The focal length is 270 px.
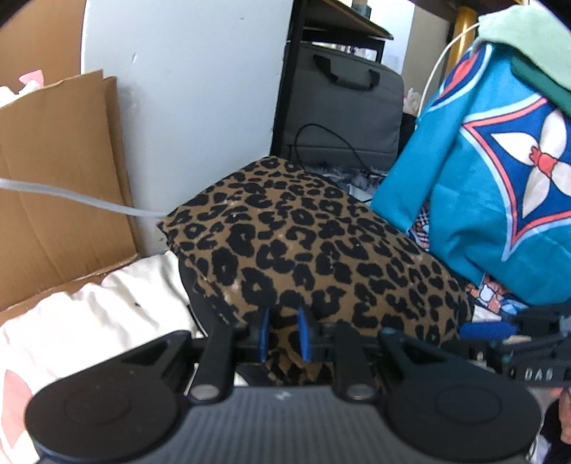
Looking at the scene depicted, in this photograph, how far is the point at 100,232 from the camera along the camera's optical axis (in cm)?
25.5

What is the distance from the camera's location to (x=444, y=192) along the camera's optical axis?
26.2 cm

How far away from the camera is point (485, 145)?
208 millimetres

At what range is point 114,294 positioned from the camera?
0.784 ft

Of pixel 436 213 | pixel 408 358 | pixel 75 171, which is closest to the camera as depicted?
pixel 408 358

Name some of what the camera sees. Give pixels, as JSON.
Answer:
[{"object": "leopard garment", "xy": [321, 257]}]

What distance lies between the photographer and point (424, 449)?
0.037 m

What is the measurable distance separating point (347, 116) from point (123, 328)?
59.3 centimetres

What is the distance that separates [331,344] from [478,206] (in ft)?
0.849

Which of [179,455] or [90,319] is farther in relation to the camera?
[90,319]

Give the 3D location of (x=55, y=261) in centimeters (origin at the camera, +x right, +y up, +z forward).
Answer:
(-26.8, -1.0, 22.8)

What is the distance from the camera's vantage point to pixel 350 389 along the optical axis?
6.1 cm

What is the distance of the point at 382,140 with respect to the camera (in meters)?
0.599

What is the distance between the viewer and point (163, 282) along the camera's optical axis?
0.251 m

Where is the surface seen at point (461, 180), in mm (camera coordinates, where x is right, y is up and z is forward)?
(199, 81, 242)

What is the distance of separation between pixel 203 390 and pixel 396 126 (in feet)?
2.328

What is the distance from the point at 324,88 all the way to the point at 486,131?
1.328 feet

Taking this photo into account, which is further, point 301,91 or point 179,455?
point 301,91
